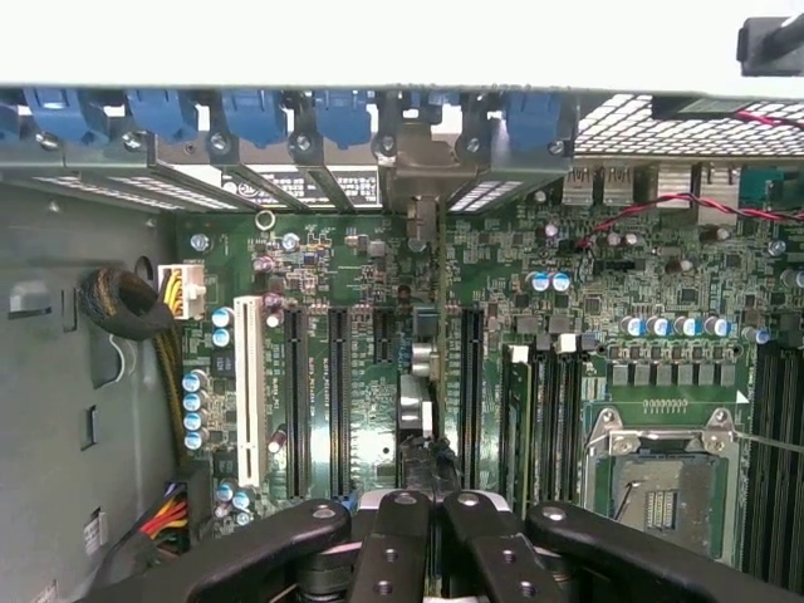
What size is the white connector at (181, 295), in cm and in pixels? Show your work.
Real span ≈ 2.3 cm
Opposite edges: (180, 264), (183, 319)
Span in the image = √((183 − 180)² + (319 − 264)²) = 55 px
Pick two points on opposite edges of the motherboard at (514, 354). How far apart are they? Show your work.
Real span ≈ 28.2 cm
Opposite edges: (183, 334), (775, 370)
Span in the image = √((775 − 183)² + (370 − 334)²) = 593 px
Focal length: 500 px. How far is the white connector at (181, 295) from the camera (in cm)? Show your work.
Depth = focal length × real span ÷ span in the image = 500 × 2.3 ÷ 55 = 20.9 cm
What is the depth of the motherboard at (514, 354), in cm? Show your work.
Depth = focal length × real span ÷ span in the image = 500 × 28.2 ÷ 593 = 23.8 cm
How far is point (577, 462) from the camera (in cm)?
23.8
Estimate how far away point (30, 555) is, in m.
0.146
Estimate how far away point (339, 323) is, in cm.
22.3
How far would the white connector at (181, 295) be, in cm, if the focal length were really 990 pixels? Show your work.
Depth = focal length × real span ÷ span in the image = 990 × 2.3 ÷ 55 = 41.4 cm
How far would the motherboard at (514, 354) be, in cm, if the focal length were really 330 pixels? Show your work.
Depth = focal length × real span ÷ span in the image = 330 × 28.2 ÷ 593 = 15.7 cm
